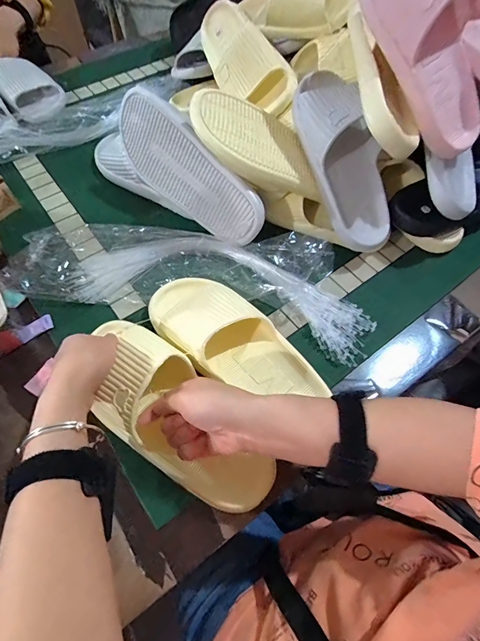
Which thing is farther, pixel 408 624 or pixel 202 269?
pixel 202 269

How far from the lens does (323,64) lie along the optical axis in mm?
524

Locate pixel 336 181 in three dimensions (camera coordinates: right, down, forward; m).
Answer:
(0.133, -0.191, 0.466)

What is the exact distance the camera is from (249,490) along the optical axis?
330 mm

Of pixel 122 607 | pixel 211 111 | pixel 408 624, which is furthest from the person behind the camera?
pixel 211 111

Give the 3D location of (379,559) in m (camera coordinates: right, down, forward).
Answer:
(0.134, 0.230, 0.327)

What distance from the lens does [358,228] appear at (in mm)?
472

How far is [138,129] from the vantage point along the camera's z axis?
0.48 metres

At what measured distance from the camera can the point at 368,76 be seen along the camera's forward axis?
0.39 m

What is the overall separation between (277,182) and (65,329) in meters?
0.34

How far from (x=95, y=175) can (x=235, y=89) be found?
27.4 centimetres

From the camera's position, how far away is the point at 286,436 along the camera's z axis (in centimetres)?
27.4

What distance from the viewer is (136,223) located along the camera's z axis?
0.53 m

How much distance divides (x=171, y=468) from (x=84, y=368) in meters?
0.13

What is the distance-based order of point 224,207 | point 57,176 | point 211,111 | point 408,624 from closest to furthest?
point 408,624
point 211,111
point 224,207
point 57,176

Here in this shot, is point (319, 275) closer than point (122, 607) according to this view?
No

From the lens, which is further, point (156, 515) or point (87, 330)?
point (87, 330)

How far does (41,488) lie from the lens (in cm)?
21.2

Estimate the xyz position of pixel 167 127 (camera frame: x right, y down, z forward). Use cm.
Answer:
(-9.8, -26.2, 46.3)

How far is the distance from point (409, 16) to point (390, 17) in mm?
20

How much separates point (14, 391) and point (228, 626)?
0.35 meters

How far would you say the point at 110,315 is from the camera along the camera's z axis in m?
0.46

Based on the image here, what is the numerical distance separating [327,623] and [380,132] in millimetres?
480
